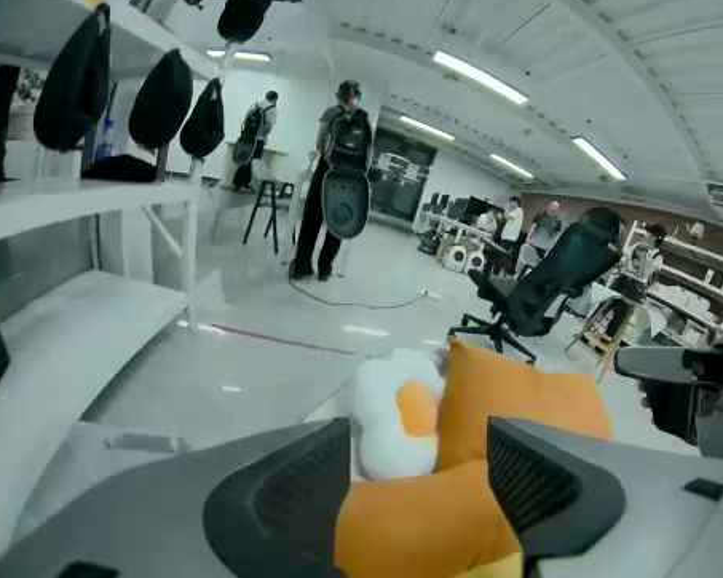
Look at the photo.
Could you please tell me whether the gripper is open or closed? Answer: The gripper is open, with a clear gap between its two fingers.
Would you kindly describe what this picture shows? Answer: A wide-angle view from a gripper shows orange cushions and a fried-egg-shaped plush in front of it, with white shelving on the left, a black office chair on the right, and several people in a bright indoor workspace behind.
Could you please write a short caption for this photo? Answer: A gripper reaches toward a pile of cushions in a busy workshop.
Looking at this photo, would you say the spot at (x=624, y=198) is nearer to the camera than the black backpack at (x=337, y=186)? Answer: no
